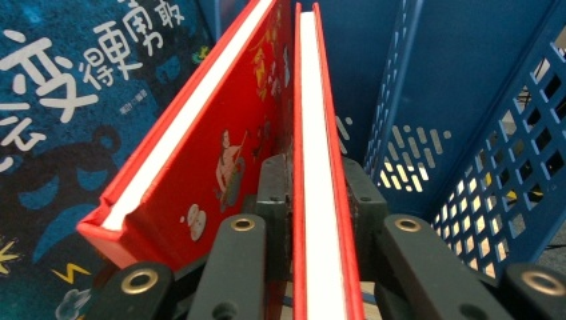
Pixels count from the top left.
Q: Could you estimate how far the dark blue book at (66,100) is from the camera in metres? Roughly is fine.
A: The image puts the dark blue book at (66,100) at a depth of 0.14 m.
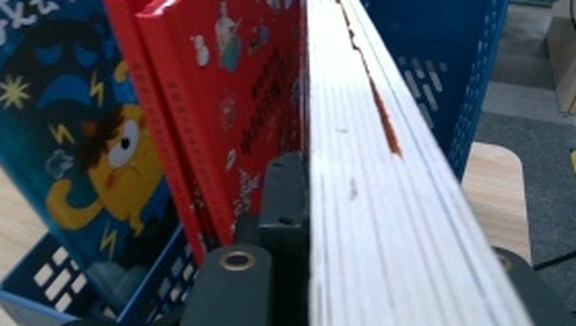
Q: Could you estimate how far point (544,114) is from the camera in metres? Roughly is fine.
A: The image puts point (544,114) at a depth of 1.50 m.
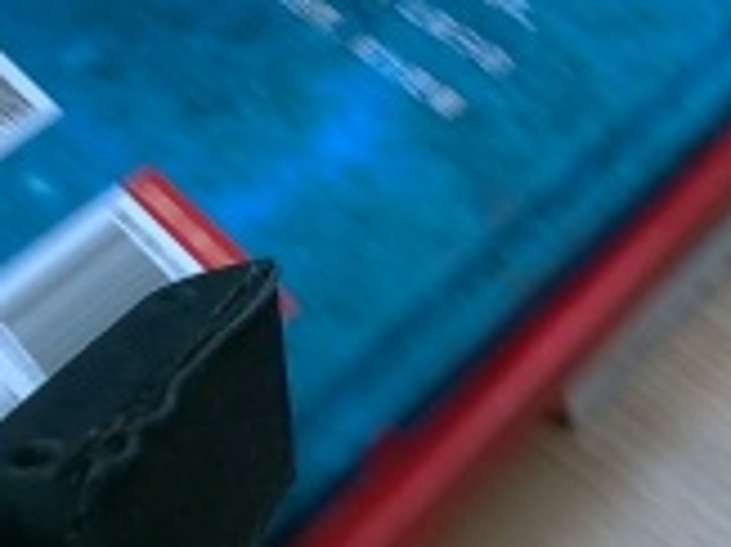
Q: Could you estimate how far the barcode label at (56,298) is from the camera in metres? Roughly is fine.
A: The image puts the barcode label at (56,298) at a depth of 0.14 m.
